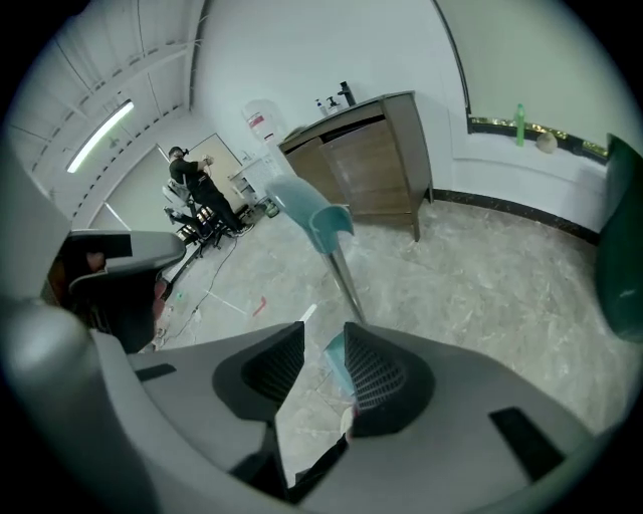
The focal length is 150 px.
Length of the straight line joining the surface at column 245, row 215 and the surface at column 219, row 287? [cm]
169.5 cm.
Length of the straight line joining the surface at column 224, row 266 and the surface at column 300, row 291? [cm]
148.4 cm.
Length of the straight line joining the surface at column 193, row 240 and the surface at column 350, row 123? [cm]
364.3 cm.
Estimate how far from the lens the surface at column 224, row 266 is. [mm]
1850 mm.
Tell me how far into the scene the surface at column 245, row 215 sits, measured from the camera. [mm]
2748 mm.
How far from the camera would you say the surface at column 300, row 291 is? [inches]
39.4 in.
